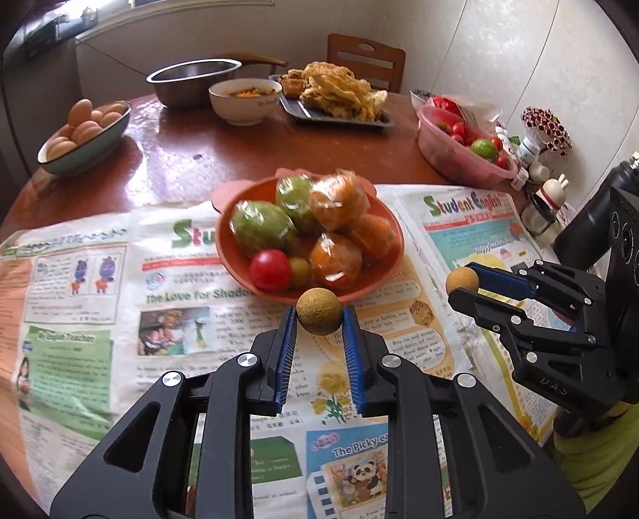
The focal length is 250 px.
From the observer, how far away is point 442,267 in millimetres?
233

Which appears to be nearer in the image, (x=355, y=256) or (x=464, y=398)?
(x=464, y=398)

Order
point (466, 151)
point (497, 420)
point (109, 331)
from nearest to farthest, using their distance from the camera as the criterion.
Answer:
1. point (497, 420)
2. point (109, 331)
3. point (466, 151)

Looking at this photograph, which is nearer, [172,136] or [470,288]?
[470,288]

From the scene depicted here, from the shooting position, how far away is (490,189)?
0.341m

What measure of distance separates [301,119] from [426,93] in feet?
1.421

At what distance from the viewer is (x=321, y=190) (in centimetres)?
17.3

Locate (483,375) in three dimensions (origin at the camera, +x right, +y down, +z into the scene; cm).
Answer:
(14.7, 10.5, 17.1)

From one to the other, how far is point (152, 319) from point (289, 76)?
51.4cm

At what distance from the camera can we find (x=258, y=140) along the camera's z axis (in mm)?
306

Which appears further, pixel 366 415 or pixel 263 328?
pixel 263 328

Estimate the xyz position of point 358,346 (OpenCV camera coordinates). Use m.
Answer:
(0.014, 0.032, 0.088)

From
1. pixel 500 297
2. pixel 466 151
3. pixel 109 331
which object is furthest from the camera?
pixel 466 151

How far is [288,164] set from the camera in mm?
283

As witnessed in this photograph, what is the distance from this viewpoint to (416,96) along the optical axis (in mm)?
506

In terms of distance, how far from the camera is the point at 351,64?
0.844 m

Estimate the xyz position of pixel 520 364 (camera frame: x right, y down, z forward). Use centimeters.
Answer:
(10.3, 5.5, 8.9)

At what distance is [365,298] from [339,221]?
0.066 metres

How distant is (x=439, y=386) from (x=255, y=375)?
0.062m

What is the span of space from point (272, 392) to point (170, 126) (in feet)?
1.355

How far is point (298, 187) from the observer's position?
19.8cm

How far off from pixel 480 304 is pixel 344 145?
0.950ft

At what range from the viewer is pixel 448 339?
18.7 cm
